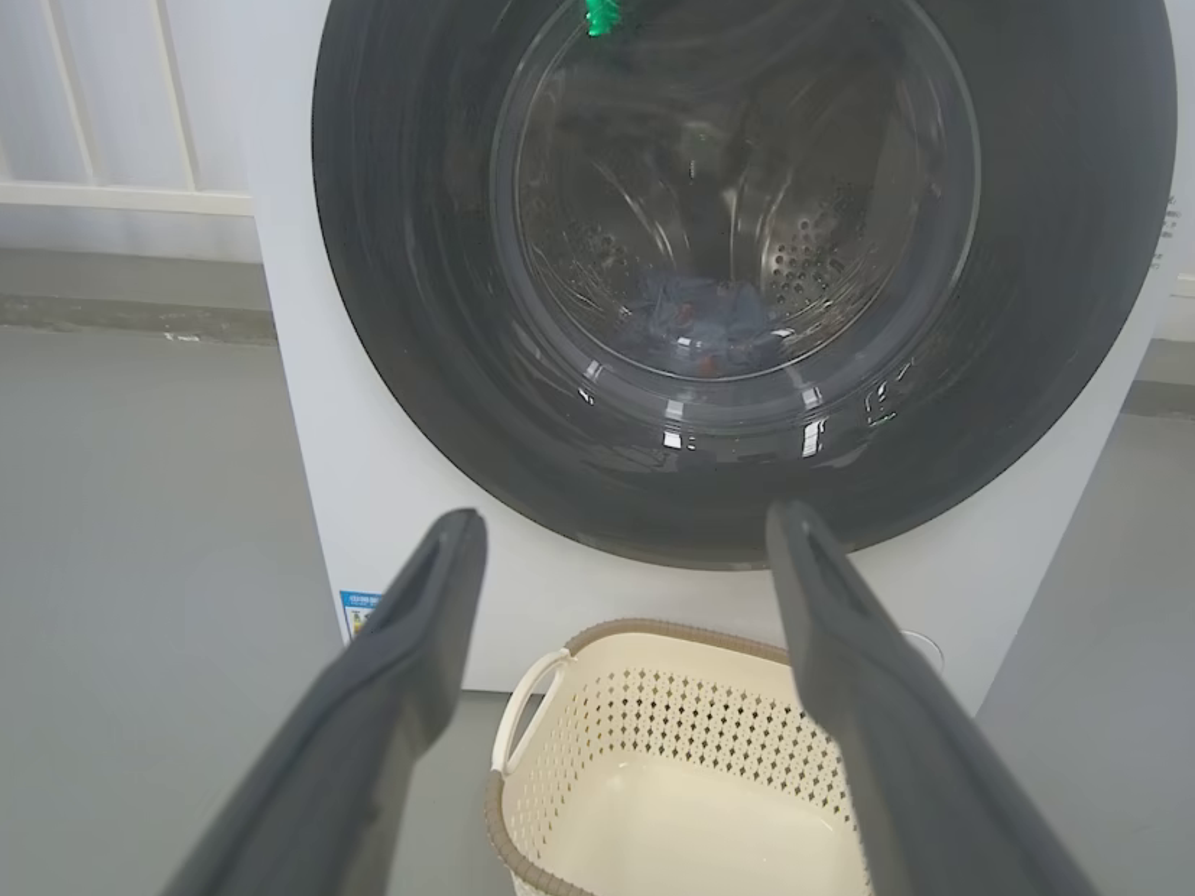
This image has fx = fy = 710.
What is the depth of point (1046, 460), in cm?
50.7
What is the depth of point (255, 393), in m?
1.117
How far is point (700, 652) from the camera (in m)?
0.564
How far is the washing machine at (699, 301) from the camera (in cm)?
46.6
